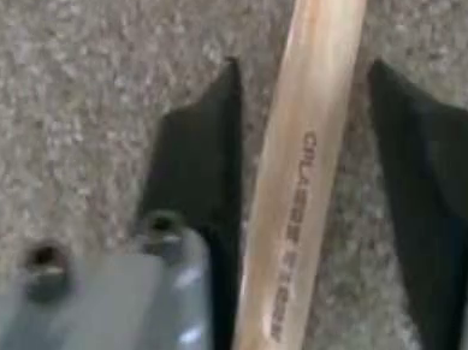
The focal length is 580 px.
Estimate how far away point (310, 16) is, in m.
0.14
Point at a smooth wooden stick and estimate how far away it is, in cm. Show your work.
Pixel: (326, 5)
Opposite edges: (277, 78), (350, 92)
Span in the image = √((350 − 277)² + (92 − 78)²) = 74 px
Physical span ≈ 1.8 cm
Distance from the camera = focal length × physical span / span in the image = 580 × 1.8 / 74 = 14.1 cm
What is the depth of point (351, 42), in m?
0.14
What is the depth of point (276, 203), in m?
0.14
